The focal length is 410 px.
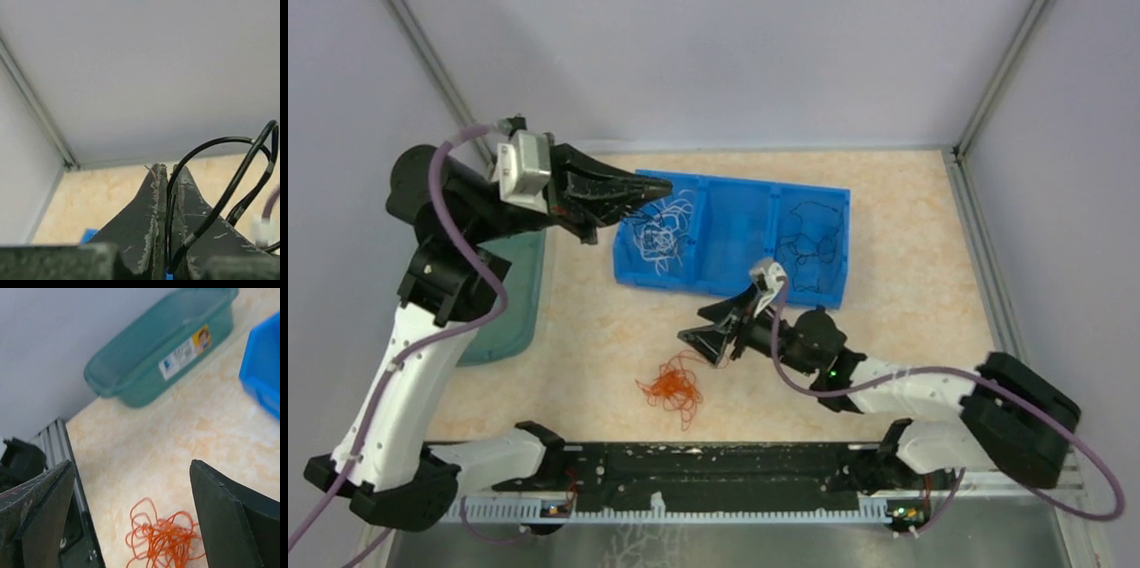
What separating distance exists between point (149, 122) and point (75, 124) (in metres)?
0.20

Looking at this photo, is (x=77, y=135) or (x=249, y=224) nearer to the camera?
(x=249, y=224)

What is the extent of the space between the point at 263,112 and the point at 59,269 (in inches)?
36.51

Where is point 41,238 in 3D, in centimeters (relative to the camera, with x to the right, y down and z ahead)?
(-21.5, 21.6, 93.8)

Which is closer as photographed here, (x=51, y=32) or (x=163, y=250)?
(x=163, y=250)

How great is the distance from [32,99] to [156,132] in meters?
0.31

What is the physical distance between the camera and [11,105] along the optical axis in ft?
3.24

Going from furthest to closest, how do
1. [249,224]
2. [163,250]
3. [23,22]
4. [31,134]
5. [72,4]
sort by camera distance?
[31,134], [23,22], [72,4], [249,224], [163,250]

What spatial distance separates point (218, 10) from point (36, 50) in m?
0.42

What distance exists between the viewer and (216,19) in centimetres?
79.2

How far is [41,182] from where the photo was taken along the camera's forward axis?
1.06 m

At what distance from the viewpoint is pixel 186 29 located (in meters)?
0.82

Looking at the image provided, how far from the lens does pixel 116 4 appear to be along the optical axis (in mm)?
821

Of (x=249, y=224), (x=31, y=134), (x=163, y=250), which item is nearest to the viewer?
(x=163, y=250)

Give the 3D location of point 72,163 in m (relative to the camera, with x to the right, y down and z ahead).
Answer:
(-0.182, 0.061, 1.147)

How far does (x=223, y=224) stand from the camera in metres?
0.10

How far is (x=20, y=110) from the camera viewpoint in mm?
1016

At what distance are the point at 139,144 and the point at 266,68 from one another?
1.262ft

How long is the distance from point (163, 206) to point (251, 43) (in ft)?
2.50

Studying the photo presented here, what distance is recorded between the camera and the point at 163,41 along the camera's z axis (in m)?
0.85

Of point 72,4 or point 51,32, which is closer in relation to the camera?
point 72,4

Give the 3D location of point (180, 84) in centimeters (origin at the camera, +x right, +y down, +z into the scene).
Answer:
(9.1, -12.4, 91.5)

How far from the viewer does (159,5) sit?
80.1cm
